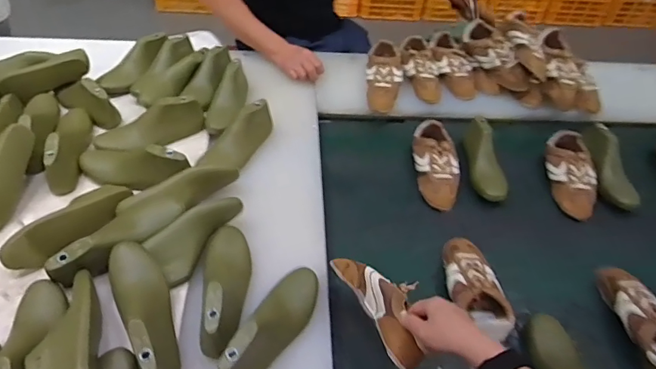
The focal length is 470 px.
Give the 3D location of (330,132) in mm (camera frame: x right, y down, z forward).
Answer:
(5, -123, 1139)

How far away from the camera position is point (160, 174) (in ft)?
2.860

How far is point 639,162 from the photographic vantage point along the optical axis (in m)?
1.121

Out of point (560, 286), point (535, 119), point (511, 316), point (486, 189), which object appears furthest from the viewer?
point (535, 119)

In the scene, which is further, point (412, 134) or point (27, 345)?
point (412, 134)

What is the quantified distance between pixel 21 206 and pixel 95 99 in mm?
281

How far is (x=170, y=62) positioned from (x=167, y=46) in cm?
4.1

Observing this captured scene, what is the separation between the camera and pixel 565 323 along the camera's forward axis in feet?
2.802

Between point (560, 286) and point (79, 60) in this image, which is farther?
point (79, 60)

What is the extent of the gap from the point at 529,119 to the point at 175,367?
103.0 centimetres

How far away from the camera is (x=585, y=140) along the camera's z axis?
3.707 ft

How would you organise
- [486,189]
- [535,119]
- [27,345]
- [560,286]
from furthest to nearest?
1. [535,119]
2. [486,189]
3. [560,286]
4. [27,345]

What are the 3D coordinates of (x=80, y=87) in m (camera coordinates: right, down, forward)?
(-0.541, -0.210, 1.008)

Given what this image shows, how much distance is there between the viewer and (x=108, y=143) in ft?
3.072

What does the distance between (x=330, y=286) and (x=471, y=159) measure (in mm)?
464

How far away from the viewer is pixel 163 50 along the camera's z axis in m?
1.130

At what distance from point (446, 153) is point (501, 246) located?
0.748 feet

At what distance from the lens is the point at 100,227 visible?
776 millimetres

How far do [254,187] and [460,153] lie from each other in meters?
0.483

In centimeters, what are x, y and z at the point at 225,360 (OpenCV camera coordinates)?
(-13.5, 23.0, 59.7)

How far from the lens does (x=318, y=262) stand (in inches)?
32.00

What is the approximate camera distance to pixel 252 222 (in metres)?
0.899

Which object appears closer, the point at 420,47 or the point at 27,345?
the point at 27,345
